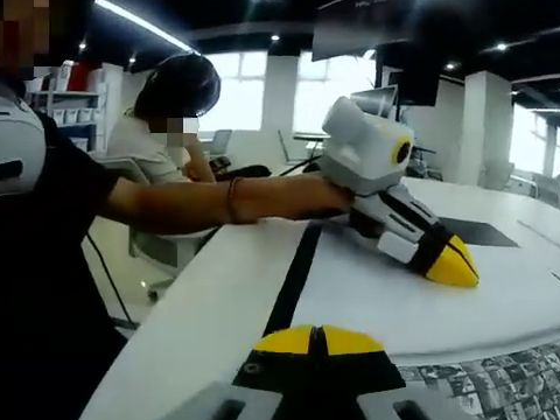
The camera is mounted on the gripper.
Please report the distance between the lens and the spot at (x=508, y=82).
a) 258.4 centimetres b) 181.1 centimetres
a)
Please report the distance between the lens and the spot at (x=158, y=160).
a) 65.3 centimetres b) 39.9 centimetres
a)
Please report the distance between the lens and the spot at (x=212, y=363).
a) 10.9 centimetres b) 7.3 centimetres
a)
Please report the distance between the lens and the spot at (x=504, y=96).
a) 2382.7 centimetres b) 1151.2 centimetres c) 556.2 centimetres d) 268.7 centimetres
d)
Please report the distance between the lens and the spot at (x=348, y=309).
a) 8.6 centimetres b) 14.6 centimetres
b)
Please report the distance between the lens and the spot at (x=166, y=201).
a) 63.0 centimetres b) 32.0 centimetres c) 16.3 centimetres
b)
